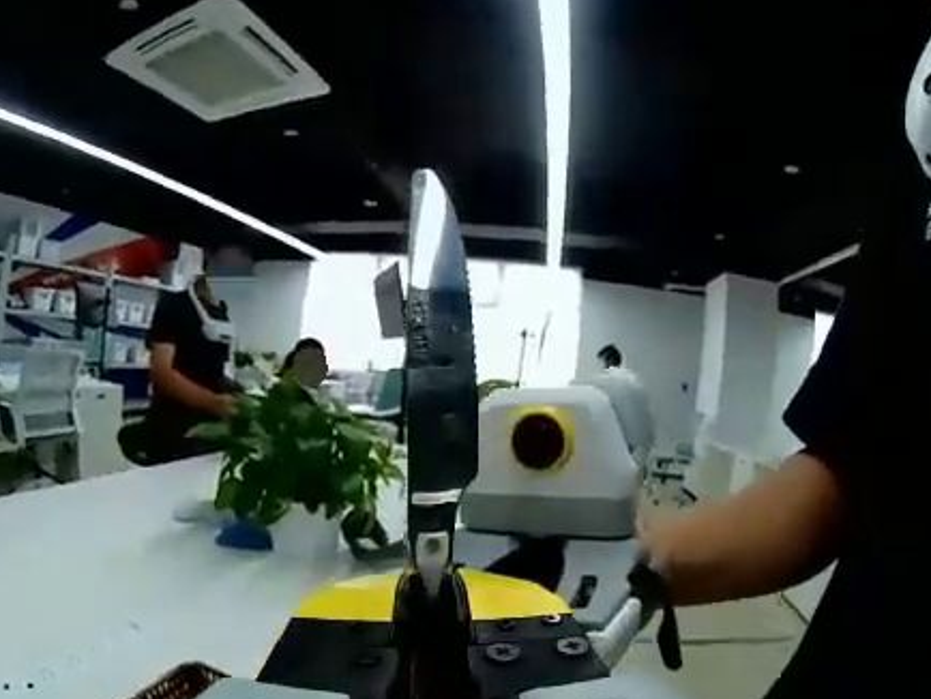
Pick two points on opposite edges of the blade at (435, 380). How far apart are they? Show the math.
True size ~ 1.6 cm
Edges: (406, 380), (475, 380)
Apparent size = 475 - 406 = 69 px
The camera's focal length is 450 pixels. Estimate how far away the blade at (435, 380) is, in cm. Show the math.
Distance from the camera = focal length * true size / apparent size = 450 * 1.6 / 69 = 10.4 cm
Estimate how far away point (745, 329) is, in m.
3.39
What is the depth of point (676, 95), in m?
1.81
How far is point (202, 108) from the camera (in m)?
2.10
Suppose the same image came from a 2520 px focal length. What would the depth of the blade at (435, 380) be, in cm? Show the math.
Distance from the camera = focal length * true size / apparent size = 2520 * 1.6 / 69 = 58.4 cm
